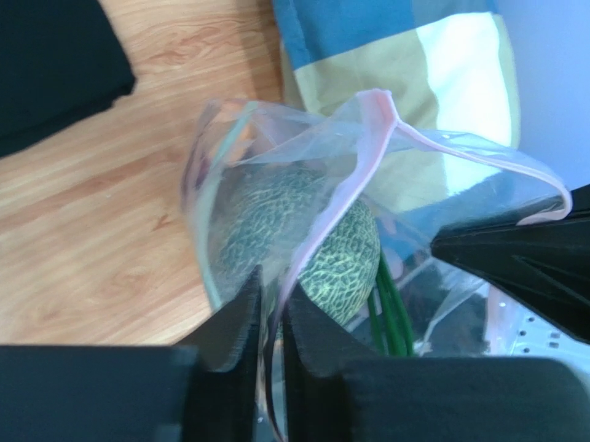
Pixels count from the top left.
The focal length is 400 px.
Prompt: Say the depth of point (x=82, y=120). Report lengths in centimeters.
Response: 38.0 centimeters, roughly.

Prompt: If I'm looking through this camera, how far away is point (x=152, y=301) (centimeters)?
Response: I'd say 41.2 centimeters.

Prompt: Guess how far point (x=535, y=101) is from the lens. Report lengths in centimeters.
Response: Depth: 59.2 centimeters.

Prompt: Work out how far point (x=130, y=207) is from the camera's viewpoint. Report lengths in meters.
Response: Somewhere near 0.404 meters.

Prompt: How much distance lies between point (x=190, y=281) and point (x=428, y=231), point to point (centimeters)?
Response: About 29.9 centimeters.

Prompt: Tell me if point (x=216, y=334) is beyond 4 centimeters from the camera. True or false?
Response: true

